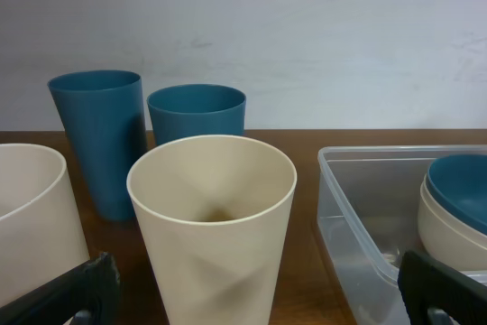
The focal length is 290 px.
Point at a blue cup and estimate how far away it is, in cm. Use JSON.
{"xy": [97, 97], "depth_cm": 27.9}
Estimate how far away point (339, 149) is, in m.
0.342
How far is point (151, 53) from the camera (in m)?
0.553
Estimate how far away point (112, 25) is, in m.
0.523
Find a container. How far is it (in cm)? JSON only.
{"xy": [372, 175], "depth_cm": 35.8}
